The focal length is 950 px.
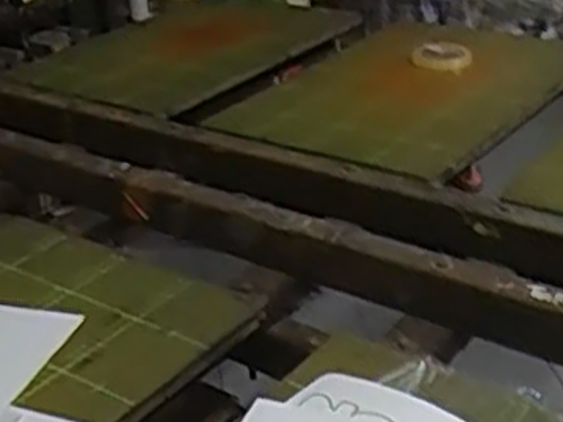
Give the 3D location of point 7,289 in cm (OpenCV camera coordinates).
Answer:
(-29.2, 8.3, 100.8)

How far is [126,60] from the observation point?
5.370 feet

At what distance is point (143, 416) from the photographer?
0.847 metres

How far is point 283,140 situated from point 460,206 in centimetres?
27.6

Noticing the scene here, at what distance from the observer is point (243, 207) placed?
1.036m

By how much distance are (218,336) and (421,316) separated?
0.662 feet

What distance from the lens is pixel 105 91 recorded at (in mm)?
1528

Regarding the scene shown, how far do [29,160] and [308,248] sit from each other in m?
0.424

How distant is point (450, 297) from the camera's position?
92.6 cm

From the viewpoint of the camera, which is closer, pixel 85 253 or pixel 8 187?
pixel 85 253

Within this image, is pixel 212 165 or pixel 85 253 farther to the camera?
pixel 212 165

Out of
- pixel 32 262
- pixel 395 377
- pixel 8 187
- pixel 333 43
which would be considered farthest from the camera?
pixel 333 43

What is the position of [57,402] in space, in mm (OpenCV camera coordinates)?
(-202, 172, 851)

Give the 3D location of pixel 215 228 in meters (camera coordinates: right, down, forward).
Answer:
(-0.073, 0.019, 1.054)

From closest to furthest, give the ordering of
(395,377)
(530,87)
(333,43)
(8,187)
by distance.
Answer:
(395,377) < (8,187) < (530,87) < (333,43)

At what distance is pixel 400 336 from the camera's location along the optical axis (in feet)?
3.023

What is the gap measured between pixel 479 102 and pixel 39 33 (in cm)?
160.5

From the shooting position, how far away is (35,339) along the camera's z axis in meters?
0.924

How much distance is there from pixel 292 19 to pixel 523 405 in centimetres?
104.4

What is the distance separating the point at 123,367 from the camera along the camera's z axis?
89.1 centimetres

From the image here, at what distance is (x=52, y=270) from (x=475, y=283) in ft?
1.526

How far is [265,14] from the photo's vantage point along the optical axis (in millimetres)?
1722

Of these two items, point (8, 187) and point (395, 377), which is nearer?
point (395, 377)
